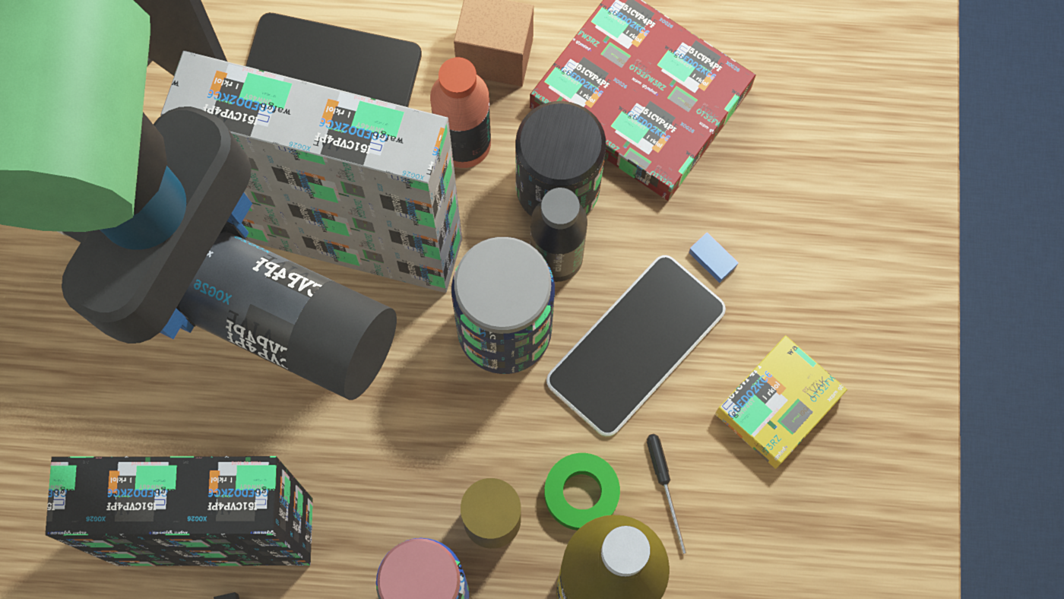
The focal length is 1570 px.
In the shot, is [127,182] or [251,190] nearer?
[127,182]

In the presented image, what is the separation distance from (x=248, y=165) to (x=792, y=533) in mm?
614

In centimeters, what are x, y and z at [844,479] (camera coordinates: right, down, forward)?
(26.1, 15.0, 131.0)

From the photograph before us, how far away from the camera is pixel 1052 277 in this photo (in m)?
2.043

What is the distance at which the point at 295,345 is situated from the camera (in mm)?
913

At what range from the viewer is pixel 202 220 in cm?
86.5

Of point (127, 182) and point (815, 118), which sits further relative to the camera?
point (815, 118)

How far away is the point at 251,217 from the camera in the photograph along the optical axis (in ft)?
4.220

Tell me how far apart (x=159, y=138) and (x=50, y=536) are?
0.422 m

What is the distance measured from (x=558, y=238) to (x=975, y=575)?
3.112ft

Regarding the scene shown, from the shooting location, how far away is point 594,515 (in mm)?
1282

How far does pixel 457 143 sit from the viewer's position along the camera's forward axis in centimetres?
132.5

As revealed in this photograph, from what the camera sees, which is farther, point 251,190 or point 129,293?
point 251,190

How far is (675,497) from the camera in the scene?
1.305 metres

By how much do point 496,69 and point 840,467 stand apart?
1.486 feet

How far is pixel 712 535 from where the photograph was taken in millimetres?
1297

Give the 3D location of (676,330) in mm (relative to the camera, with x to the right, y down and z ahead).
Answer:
(123, 26, 1336)

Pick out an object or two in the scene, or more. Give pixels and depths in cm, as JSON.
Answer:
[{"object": "box", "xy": [780, 401], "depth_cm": 129.9}, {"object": "bottle", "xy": [288, 315], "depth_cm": 91.3}]
